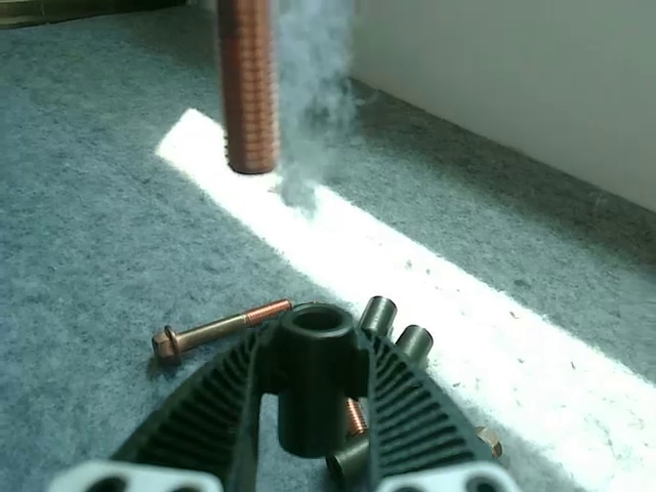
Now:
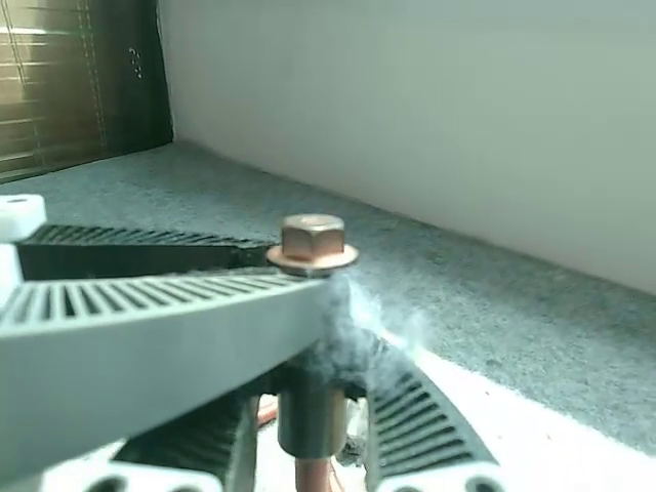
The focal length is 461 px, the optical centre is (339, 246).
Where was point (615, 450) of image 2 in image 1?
[641, 386]
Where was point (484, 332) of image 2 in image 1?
[514, 250]
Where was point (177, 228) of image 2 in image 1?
[187, 100]
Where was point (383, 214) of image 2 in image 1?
[415, 112]
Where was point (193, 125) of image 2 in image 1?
out of view
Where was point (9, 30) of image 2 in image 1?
out of view
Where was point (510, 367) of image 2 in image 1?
[539, 289]
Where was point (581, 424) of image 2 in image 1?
[608, 356]
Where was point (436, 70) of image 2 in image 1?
out of view
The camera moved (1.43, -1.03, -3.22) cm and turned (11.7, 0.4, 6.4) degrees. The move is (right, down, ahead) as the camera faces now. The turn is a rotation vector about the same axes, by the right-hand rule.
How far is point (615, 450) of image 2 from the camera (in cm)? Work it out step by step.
In image 1: (641, 386)
Lens distortion: small
With the camera's turn undone = (641, 386) rotated by (-11.7, -0.4, -6.4) degrees = (681, 457)
Disparity in x = 681 - 615 = 66 px
Pixels from centre = 681 - 339 = 342 px
Depth = (focal length · move right - pixels from centre · move ahead) / disparity = (461 · 1.43 - 342 · (-3.22)) / 66 = (659.23 - (-1101.24)) / 66 = 1760.47 / 66 = 26.7 cm
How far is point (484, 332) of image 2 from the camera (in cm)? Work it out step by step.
In image 1: (514, 250)
Lens distortion: small
With the camera's turn undone = (514, 250) rotated by (-11.7, -0.4, -6.4) degrees = (518, 325)
Disparity in x = 518 - 484 = 34 px
Pixels from centre = 518 - 339 = 179 px
Depth = (focal length · move right - pixels from centre · move ahead) / disparity = (461 · 1.43 - 179 · (-3.22)) / 34 = (659.23 - (-576.38)) / 34 = 1235.61 / 34 = 36.3 cm
